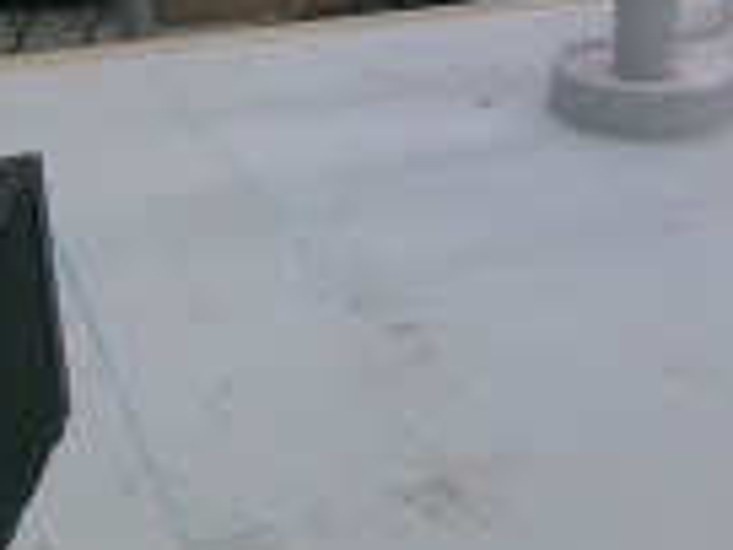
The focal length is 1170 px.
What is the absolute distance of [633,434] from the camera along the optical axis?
0.725 feet

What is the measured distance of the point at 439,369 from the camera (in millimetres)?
242

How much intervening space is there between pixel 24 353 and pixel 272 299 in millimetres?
179

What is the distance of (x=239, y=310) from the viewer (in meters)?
0.263

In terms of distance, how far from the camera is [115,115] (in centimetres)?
36.8

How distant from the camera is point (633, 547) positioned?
0.194 m

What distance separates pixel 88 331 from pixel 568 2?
326 mm

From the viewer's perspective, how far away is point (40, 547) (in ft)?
0.651

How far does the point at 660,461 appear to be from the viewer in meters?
0.213

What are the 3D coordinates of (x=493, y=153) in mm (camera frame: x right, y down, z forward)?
(38, -36, 339)

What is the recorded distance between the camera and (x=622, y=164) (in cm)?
33.0

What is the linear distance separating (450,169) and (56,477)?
0.153 metres

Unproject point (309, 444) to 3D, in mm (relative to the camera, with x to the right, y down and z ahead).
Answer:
(-10, 31, 220)

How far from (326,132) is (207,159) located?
39 millimetres

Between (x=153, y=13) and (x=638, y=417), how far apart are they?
1705 millimetres

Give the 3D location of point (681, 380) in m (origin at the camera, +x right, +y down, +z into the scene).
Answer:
(0.064, 0.021, 0.236)

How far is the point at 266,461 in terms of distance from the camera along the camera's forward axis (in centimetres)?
21.7
